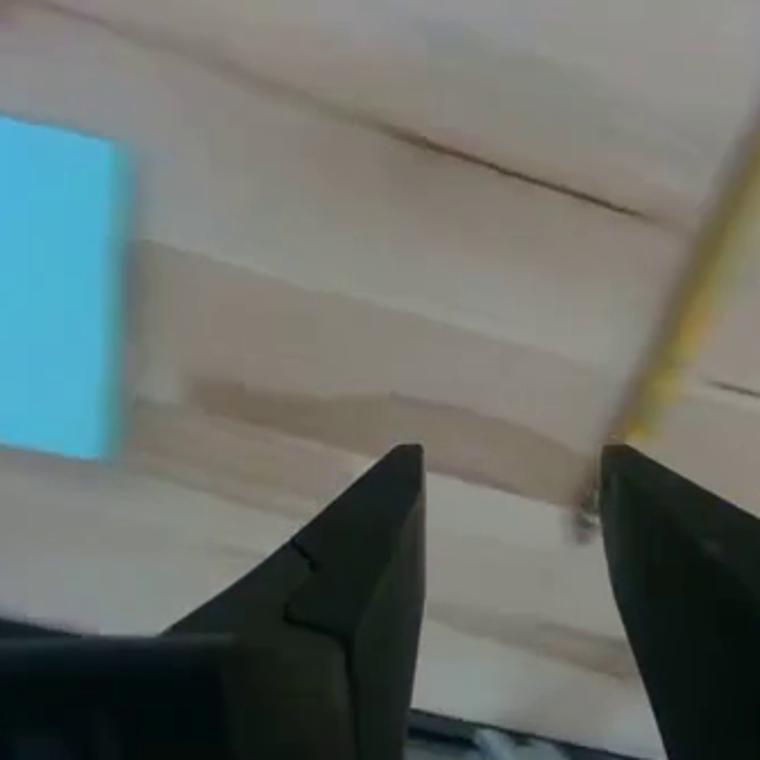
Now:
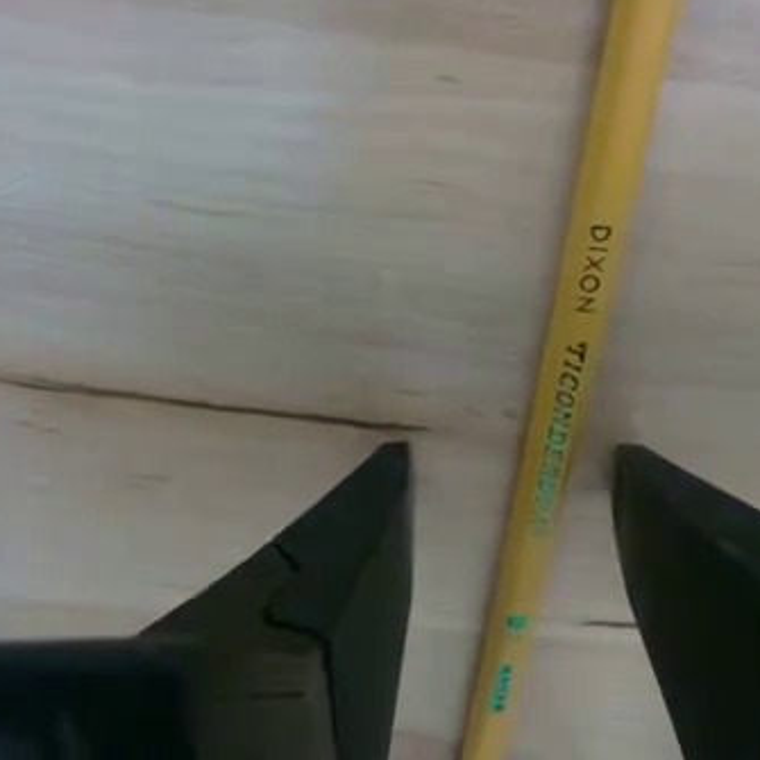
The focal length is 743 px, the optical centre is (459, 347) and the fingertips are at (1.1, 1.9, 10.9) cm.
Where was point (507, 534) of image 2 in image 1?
[678, 305]
